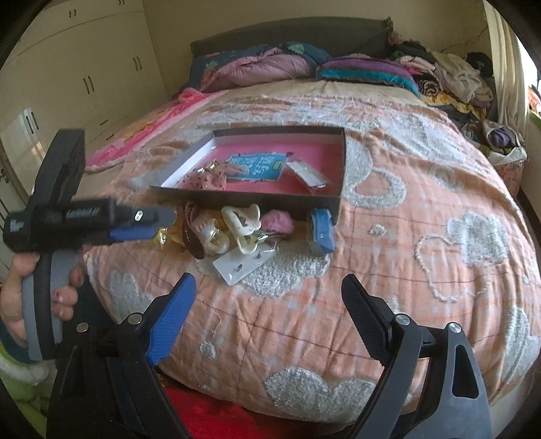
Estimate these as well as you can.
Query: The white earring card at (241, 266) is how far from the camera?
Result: It's about 22.1 centimetres away.
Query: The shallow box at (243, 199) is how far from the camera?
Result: It's about 25.6 centimetres away.
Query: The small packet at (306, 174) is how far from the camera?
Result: It's about 28.4 centimetres away.
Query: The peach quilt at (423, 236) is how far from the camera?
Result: It's about 20.0 centimetres away.
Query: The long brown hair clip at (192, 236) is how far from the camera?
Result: It's about 22.4 centimetres away.
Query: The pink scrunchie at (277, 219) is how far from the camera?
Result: It's about 23.1 centimetres away.
